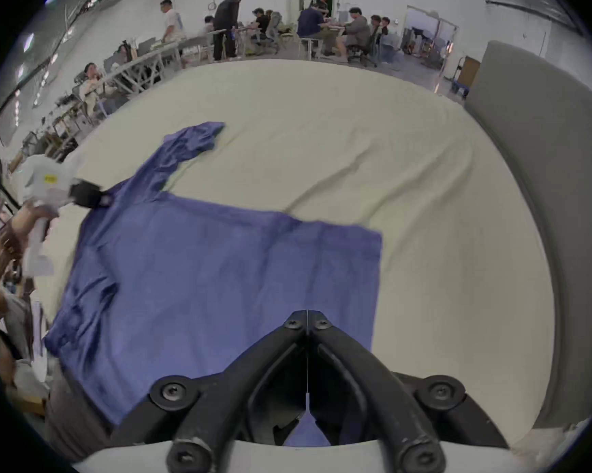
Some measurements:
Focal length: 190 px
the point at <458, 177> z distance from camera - 31.9 cm
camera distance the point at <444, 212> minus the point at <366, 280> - 5.2 cm
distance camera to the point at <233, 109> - 43.6 cm
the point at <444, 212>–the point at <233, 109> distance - 55.4 cm
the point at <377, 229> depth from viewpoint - 25.3 cm
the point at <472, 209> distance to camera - 27.6 cm
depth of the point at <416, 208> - 27.2 cm
